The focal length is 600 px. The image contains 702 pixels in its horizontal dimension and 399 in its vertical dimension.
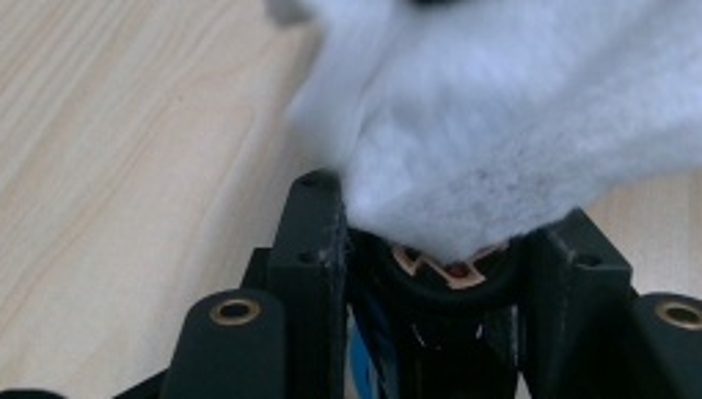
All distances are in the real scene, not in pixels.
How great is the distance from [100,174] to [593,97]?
5.68 inches

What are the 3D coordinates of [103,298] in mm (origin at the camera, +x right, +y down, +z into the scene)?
(-62, 25, 153)

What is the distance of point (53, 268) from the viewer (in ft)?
0.519

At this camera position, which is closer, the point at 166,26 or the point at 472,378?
the point at 472,378

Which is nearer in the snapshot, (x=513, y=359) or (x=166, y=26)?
(x=513, y=359)

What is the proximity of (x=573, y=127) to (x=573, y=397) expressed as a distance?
0.036m

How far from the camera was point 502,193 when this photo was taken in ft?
0.242

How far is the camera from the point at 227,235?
15.9cm

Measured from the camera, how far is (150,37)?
197mm

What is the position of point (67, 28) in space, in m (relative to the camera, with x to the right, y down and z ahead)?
(-0.096, -0.058, 0.202)

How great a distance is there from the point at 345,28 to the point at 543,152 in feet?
0.103

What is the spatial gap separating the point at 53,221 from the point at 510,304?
0.427 ft

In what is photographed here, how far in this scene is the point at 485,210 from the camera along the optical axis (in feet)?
0.248

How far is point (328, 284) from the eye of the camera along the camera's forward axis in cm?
7.5

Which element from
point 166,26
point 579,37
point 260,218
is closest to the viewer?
point 579,37

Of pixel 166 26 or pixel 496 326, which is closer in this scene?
pixel 496 326

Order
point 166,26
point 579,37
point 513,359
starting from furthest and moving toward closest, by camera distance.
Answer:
point 166,26 → point 513,359 → point 579,37

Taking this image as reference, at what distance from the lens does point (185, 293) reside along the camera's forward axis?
15.2 cm

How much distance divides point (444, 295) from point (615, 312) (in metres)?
0.022

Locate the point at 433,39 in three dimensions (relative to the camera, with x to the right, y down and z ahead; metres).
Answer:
(0.010, -0.019, 0.071)

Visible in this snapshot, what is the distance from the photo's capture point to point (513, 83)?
69 millimetres

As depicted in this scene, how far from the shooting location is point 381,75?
0.074 m
